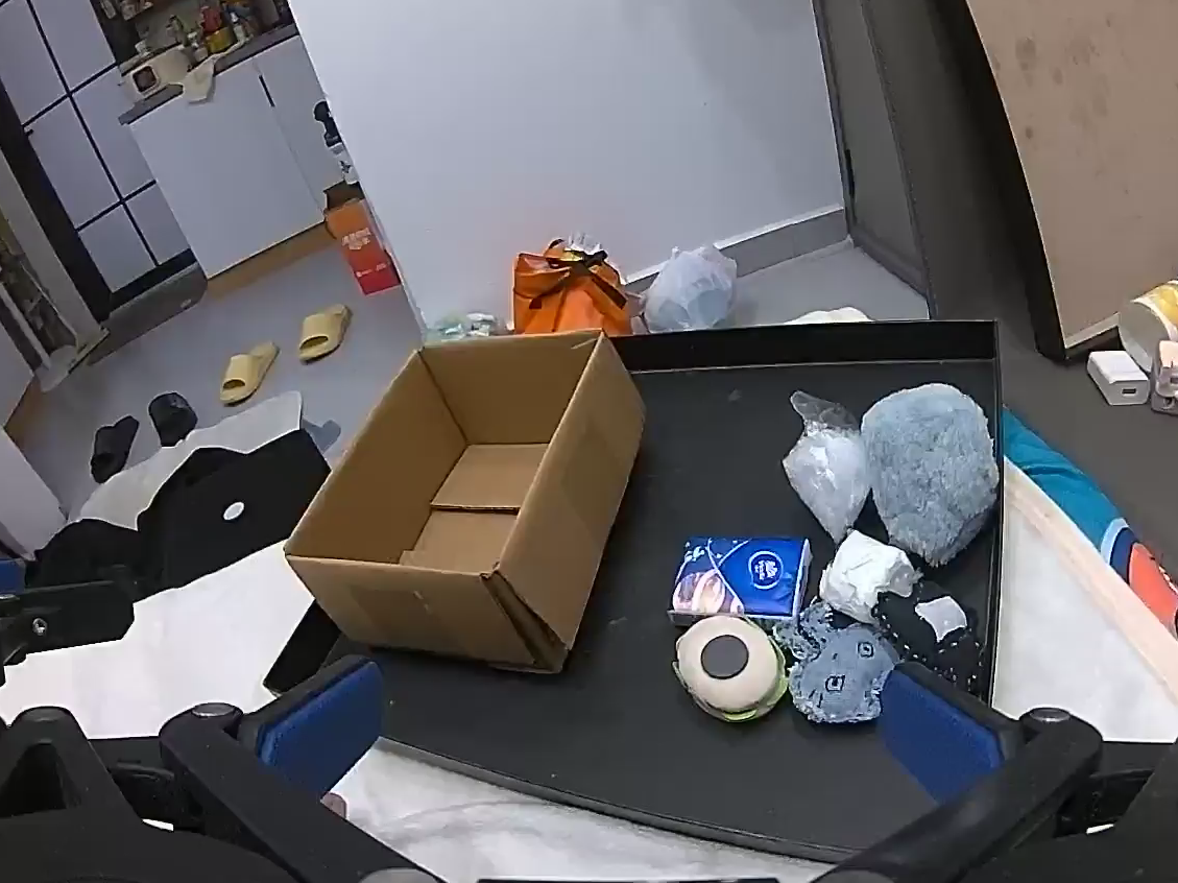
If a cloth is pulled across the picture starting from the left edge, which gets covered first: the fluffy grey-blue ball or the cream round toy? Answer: The cream round toy.
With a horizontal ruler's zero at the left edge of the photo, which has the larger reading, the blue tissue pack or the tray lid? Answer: The tray lid.
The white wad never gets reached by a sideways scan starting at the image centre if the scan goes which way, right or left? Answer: Left.
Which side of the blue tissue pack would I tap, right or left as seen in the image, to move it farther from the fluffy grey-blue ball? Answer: Right.
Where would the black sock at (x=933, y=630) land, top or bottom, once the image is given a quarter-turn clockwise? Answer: Bottom.
